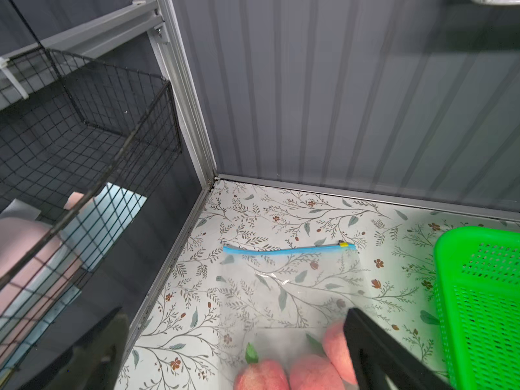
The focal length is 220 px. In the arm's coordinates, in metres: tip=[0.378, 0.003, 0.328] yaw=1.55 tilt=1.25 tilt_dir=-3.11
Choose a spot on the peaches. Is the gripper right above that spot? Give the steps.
Peaches: pixel (314, 373)
Going straight down, the gripper lands: below the picture
Gap right in the picture: about 0.065 m
Gap up in the picture: about 0.012 m
Picture right, in the arm's axes = (cos(yaw), sin(yaw)) = (cos(1.55), sin(1.55)) = (0.021, 1.000)
Picture up, in the arm's axes = (-sin(yaw), cos(yaw)) = (-1.000, 0.021)
Move = gap right * picture right + gap up * picture up = 0.065 * (0.021, 1.000) + 0.012 * (-1.000, 0.021) = (-0.011, 0.065) m
Goal = tip + move = (0.378, 0.003) + (-0.011, 0.065) = (0.367, 0.068) m
Length of the move = sqrt((-0.011)^2 + 0.065^2) = 0.066 m
Lined up (within 0.02 m)? 0.066 >= 0.02, so no
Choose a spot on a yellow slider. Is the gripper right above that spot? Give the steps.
Yellow slider: pixel (343, 244)
Going straight down, the gripper lands: below the picture
Gap right in the picture: about 0.175 m
Gap up in the picture: about 0.212 m
Picture right, in the arm's axes = (cos(yaw), sin(yaw)) = (cos(1.55), sin(1.55)) = (0.021, 1.000)
Picture up, in the arm's axes = (-sin(yaw), cos(yaw)) = (-1.000, 0.021)
Move = gap right * picture right + gap up * picture up = 0.175 * (0.021, 1.000) + 0.212 * (-1.000, 0.021) = (-0.208, 0.179) m
Goal = tip + move = (0.378, 0.003) + (-0.208, 0.179) = (0.170, 0.182) m
Length of the move = sqrt((-0.208)^2 + 0.179^2) = 0.274 m
Lined up (within 0.02 m)? 0.274 >= 0.02, so no
